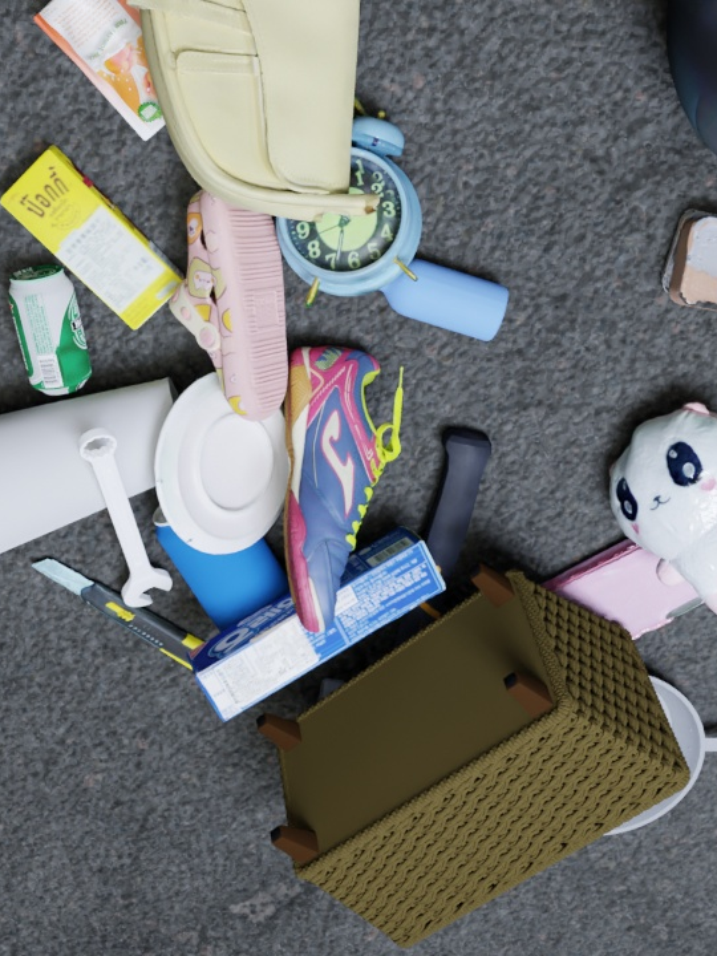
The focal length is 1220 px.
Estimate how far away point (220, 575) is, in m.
1.055
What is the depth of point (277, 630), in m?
1.028
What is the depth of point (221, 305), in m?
0.944
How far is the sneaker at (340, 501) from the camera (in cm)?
100.7
